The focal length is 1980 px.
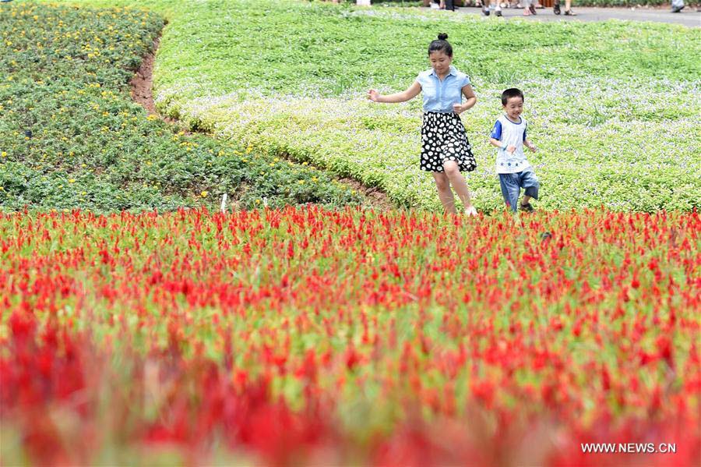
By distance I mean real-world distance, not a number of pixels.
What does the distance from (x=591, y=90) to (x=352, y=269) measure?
22487mm

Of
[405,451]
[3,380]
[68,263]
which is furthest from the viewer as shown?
[68,263]

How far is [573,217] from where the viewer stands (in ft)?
47.3

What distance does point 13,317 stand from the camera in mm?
7363

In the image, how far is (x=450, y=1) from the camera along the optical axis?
62750 mm

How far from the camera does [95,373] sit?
498 cm

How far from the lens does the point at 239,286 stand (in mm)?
9789

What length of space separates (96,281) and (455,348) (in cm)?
356

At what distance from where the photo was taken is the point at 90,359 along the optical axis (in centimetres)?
538

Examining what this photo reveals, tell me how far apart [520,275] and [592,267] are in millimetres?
436

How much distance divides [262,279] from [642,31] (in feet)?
116

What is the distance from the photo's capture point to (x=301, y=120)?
28.1 m

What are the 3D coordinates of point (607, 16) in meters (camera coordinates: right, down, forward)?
(7.70, -6.50, 59.31)

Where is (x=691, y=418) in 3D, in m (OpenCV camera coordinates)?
(0.88, 0.48, 5.09)

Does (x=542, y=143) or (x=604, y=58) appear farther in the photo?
(x=604, y=58)

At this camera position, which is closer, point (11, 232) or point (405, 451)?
point (405, 451)

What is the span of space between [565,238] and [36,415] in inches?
332

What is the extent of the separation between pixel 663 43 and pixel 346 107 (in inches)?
518

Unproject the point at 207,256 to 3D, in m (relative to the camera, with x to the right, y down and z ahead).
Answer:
(-0.83, 0.13, 11.52)

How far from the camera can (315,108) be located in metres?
29.4

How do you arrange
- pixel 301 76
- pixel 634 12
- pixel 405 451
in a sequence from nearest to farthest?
1. pixel 405 451
2. pixel 301 76
3. pixel 634 12

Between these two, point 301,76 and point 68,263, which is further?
point 301,76

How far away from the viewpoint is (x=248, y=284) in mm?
9750
